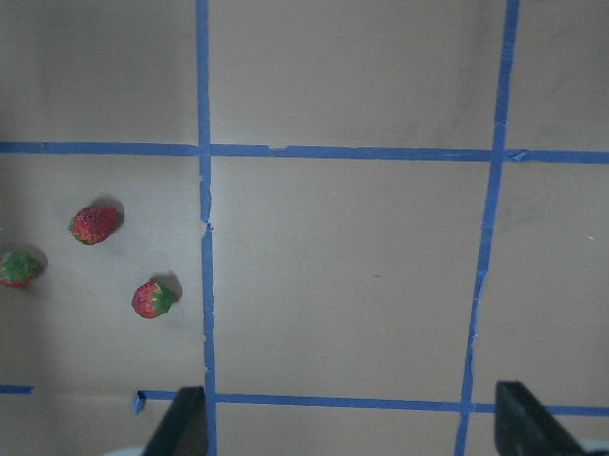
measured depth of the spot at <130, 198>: 41.2 centimeters
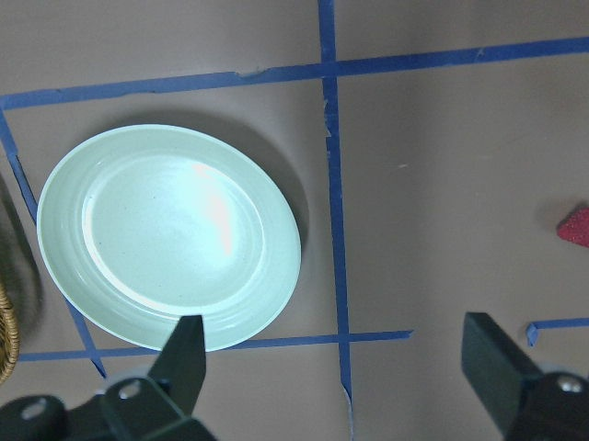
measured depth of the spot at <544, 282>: 36.2 centimeters
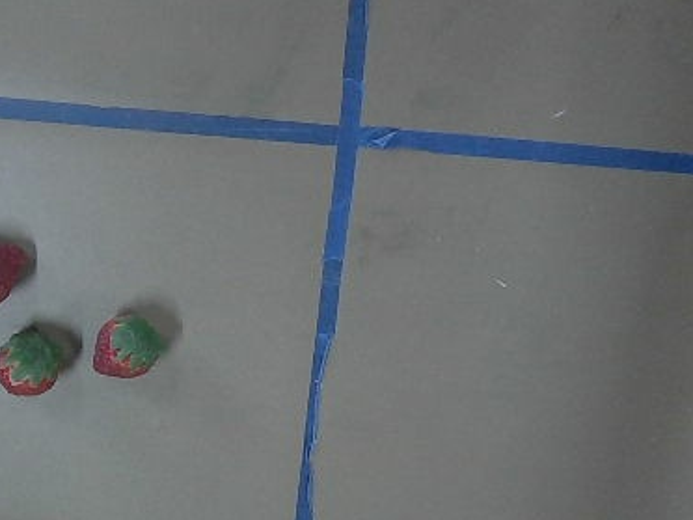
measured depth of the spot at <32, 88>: 40.3 centimeters
